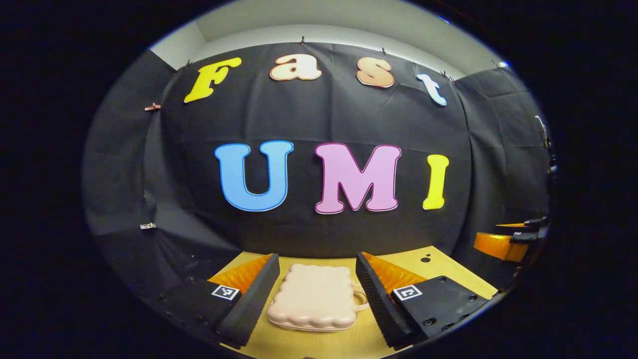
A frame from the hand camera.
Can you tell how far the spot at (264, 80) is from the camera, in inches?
23 in.
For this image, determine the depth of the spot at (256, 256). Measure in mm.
752 mm.
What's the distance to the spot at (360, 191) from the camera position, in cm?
65 cm.
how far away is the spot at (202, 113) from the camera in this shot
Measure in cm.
56 cm.
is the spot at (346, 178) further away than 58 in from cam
No.
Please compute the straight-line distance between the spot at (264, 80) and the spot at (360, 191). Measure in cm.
73 cm.
